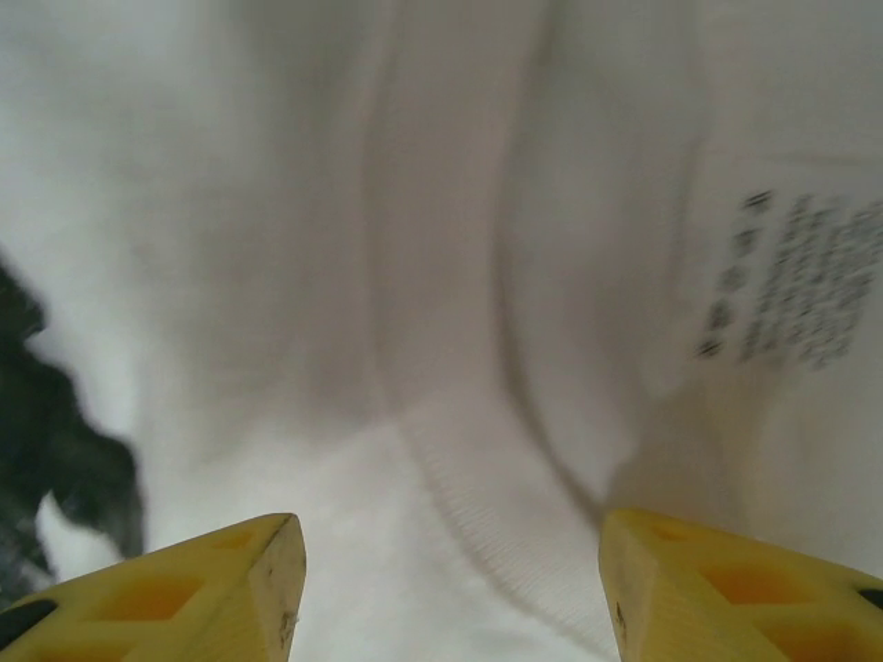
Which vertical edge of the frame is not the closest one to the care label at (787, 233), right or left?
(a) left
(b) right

a

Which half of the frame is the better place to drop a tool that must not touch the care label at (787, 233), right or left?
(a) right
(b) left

b

